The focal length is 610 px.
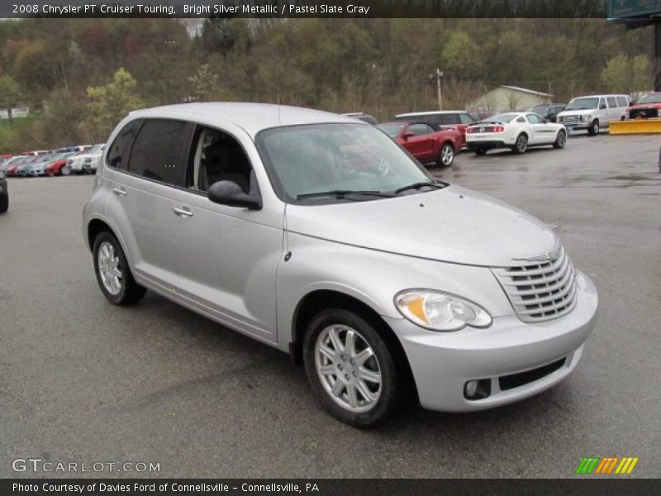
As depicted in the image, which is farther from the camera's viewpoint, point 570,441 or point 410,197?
point 410,197

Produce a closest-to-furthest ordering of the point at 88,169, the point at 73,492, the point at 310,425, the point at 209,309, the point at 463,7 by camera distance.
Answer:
1. the point at 73,492
2. the point at 310,425
3. the point at 209,309
4. the point at 88,169
5. the point at 463,7

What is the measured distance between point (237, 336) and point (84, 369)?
1153 mm

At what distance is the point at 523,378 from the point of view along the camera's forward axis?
3.18 m

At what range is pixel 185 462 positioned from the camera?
3.12m

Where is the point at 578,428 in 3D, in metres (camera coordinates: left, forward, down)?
(-1.37, 3.36, 1.00)

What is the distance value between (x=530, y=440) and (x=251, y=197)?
2160mm

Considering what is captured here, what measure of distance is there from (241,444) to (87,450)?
815 mm

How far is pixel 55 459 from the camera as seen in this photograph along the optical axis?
3.18 meters

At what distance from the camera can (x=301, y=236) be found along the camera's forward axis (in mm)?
3600

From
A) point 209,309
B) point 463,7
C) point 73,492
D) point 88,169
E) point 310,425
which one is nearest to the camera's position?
point 73,492

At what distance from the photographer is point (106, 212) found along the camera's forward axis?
537cm

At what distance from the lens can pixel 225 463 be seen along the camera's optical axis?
123 inches

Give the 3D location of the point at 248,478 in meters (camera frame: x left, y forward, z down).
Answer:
(0.40, 3.00, 1.13)

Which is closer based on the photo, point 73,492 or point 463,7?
point 73,492

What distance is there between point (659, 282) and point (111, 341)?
16.6 ft

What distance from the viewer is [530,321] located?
316 centimetres

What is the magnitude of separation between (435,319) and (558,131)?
74.6ft

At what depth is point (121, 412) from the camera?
12.0 feet

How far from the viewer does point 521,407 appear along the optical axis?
361 cm

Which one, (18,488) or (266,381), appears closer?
(18,488)

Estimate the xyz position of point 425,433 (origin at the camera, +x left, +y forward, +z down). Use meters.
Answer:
(-0.53, 3.36, 1.02)

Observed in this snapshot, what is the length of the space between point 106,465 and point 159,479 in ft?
1.08
